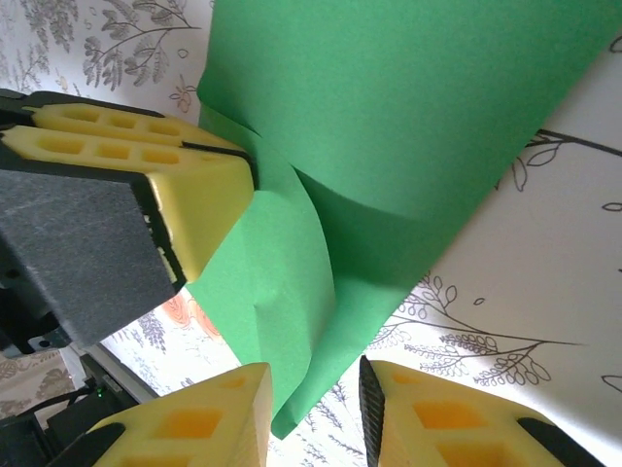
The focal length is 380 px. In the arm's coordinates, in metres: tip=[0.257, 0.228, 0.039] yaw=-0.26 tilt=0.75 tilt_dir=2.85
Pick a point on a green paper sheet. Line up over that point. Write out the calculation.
Green paper sheet: at (400, 104)
Where the gripper would land: (381, 326)
Error right in the picture ~ 0.001 m
Error up in the picture ~ 0.062 m
Picture right, in the arm's axes = (cos(yaw), sin(yaw)) = (cos(-0.26), sin(-0.26)) = (0.966, -0.257)
Picture up, in the arm's axes = (-sin(yaw), cos(yaw)) = (0.257, 0.966)
Move = error right * picture right + error up * picture up = 0.001 * (0.966, -0.257) + 0.062 * (0.257, 0.966) = (0.017, 0.060) m
Goal = tip + move = (0.257, 0.228) + (0.017, 0.060) = (0.274, 0.288) m
Distance to move = sqrt(0.017**2 + 0.060**2) = 0.062 m
Lined up before the move (within 0.02 m)? 0.062 >= 0.02, so no
